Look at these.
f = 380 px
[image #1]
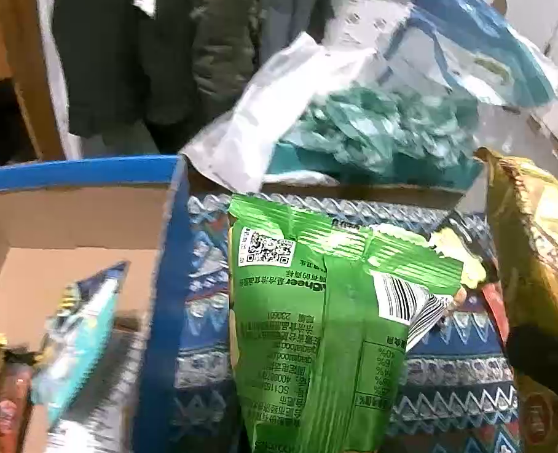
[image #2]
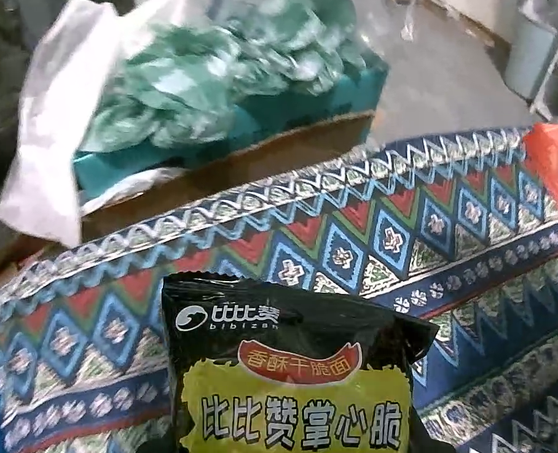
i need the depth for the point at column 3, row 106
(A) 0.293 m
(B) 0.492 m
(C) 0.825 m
(A)
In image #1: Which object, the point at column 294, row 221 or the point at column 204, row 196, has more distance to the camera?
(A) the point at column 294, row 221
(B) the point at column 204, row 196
(B)
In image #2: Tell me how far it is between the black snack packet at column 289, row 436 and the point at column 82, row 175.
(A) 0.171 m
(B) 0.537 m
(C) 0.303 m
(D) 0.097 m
(C)
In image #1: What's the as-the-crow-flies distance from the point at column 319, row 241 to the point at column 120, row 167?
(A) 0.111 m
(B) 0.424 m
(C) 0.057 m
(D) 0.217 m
(D)
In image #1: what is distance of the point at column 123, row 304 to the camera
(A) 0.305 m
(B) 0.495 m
(A)
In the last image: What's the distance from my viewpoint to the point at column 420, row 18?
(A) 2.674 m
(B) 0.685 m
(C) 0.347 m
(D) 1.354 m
(D)
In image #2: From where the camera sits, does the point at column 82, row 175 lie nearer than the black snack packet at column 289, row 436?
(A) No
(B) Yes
(A)
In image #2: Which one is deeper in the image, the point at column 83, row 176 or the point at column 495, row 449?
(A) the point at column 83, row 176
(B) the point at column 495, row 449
(A)
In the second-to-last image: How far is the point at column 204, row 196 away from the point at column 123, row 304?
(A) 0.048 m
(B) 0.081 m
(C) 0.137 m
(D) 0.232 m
(C)
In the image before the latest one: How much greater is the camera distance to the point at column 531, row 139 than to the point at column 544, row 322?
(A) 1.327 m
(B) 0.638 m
(A)
